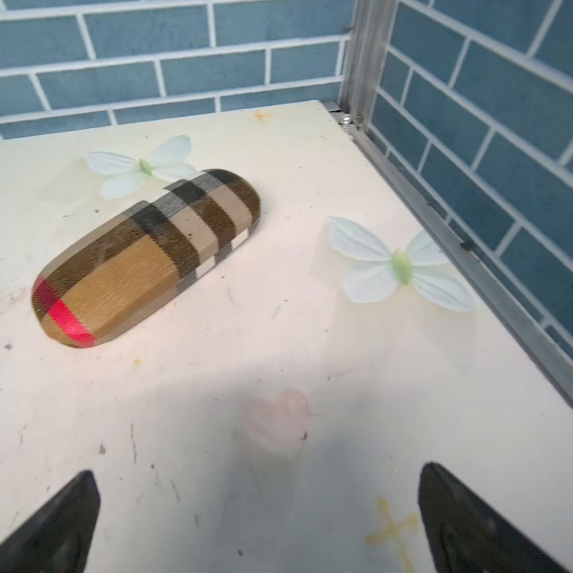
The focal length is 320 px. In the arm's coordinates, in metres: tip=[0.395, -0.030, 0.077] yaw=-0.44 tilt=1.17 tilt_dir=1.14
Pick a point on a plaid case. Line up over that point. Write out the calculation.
Plaid case: at (146, 254)
Where the gripper would land: (254, 519)
Gap right in the image: about -0.063 m
Gap up in the image: about 0.122 m
Image right, in the arm's axes = (cos(yaw), sin(yaw)) = (cos(-0.44), sin(-0.44)) = (0.905, -0.426)
Image up, in the arm's axes = (-sin(yaw), cos(yaw)) = (0.426, 0.905)
Move = gap right * image right + gap up * image up = -0.063 * (0.905, -0.426) + 0.122 * (0.426, 0.905) = (-0.005, 0.137) m
Target = tip + move = (0.395, -0.030) + (-0.005, 0.137) = (0.390, 0.107) m
Distance to move = sqrt((-0.005)^2 + 0.137^2) = 0.137 m
Lined up to begin with (within 0.02 m)? 0.137 >= 0.02, so no
